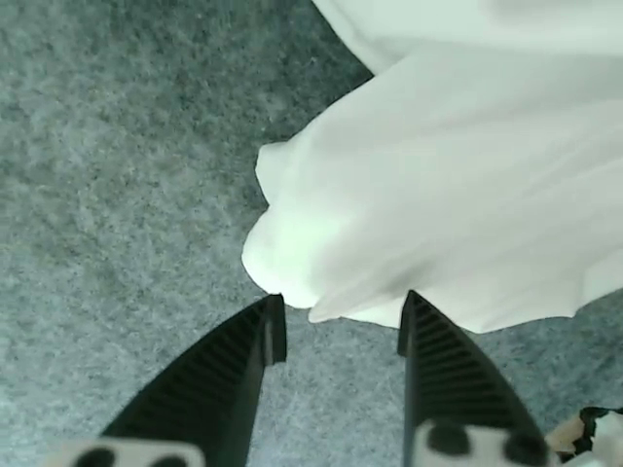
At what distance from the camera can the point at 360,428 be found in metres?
0.208

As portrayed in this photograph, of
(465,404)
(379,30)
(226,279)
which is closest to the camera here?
(465,404)

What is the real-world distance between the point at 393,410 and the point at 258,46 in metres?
0.164

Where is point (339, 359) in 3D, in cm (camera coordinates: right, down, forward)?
(1.5, 5.4, 18.5)

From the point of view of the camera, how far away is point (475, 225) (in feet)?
0.513

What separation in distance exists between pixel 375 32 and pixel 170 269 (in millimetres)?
101

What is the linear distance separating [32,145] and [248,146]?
6.2 centimetres

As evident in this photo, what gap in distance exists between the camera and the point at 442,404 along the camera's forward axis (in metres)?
0.086

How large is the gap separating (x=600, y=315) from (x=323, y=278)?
13.5cm

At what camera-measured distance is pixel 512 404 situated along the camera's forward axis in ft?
0.275

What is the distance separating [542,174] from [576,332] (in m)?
0.096

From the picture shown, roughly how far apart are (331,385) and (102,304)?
10.0 cm

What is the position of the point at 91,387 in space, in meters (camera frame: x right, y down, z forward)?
(-0.089, 0.067, 0.188)

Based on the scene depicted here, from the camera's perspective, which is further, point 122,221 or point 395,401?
point 395,401

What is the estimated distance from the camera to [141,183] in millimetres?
139

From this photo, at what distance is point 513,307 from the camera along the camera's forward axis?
0.571ft

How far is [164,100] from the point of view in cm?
12.6

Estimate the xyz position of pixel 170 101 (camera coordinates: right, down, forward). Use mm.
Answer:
(-38, -37, 127)

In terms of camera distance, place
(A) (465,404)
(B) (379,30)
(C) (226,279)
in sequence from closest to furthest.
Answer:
(A) (465,404) < (B) (379,30) < (C) (226,279)

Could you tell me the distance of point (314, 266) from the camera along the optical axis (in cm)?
15.0

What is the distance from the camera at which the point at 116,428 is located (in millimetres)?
80

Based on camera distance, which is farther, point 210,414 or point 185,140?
point 185,140

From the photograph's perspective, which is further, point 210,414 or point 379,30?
point 379,30
